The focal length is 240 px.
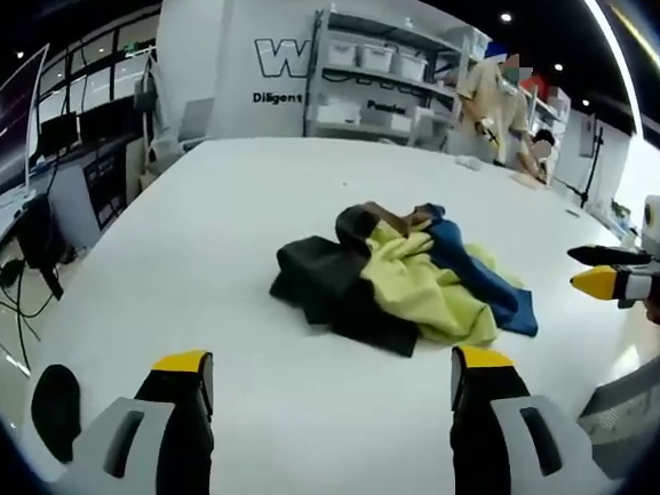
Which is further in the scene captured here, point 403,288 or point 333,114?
point 333,114

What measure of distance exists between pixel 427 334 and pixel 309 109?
102.54 inches

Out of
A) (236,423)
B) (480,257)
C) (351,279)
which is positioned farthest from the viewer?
(480,257)

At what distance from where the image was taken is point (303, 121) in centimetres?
239.2

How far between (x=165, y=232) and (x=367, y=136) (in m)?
2.460

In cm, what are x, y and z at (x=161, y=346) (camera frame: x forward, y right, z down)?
(17.2, -15.7, 9.3)

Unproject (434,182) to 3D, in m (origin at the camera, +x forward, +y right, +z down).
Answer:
(0.654, 0.308, -0.192)

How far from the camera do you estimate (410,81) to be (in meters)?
1.786

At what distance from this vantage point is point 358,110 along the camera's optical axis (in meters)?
2.152

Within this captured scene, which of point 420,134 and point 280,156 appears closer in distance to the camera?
point 280,156

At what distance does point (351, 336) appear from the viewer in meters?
0.213

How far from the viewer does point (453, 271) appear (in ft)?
0.924

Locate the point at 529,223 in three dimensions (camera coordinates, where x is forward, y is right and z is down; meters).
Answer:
(0.518, 0.568, -0.066)

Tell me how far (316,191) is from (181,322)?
36.1 centimetres

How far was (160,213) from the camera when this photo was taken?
36.3 centimetres

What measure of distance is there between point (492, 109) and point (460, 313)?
5.540ft

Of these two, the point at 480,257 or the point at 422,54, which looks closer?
the point at 480,257

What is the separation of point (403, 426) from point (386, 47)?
3.162m

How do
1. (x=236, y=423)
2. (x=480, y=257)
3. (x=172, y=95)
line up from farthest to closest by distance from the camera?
(x=172, y=95) > (x=480, y=257) > (x=236, y=423)

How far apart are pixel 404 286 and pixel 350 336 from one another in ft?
0.230

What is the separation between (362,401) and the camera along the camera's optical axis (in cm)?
16.2

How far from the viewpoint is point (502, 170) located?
117.9 cm

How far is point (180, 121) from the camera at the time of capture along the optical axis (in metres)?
1.749
